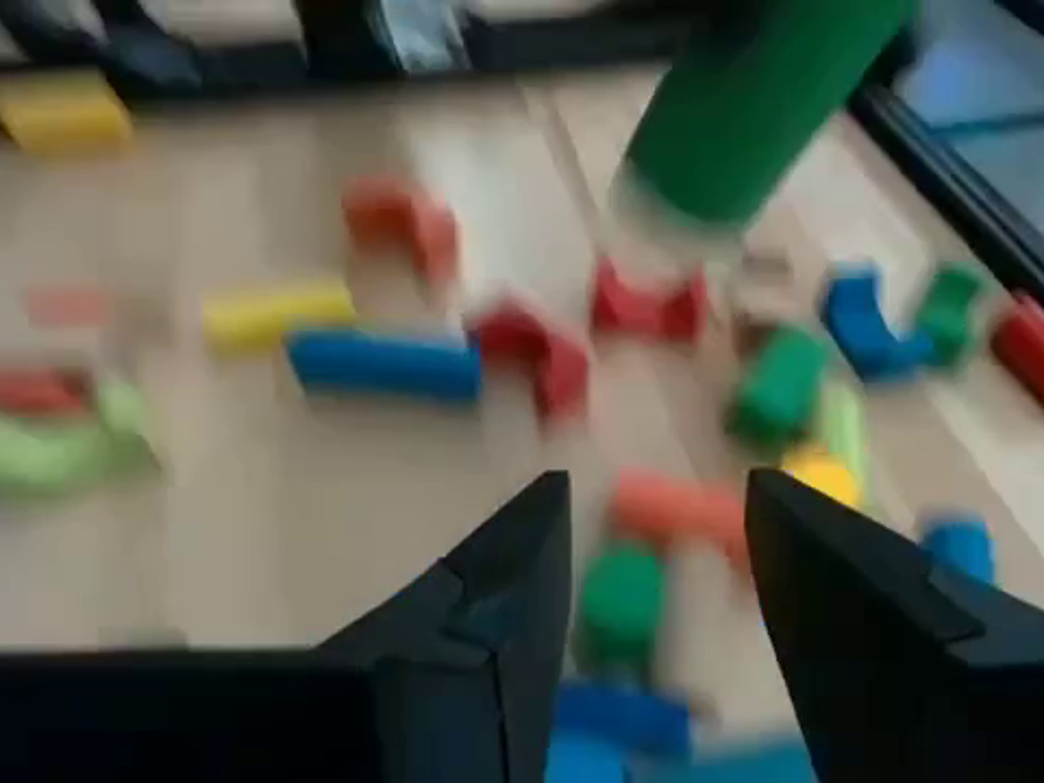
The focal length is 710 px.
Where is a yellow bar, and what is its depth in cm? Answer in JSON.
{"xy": [249, 318], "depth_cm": 35.7}
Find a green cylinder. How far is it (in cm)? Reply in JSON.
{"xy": [766, 72], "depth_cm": 12.0}
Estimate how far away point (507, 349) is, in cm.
37.0
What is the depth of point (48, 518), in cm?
30.1
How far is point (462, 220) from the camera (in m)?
0.438
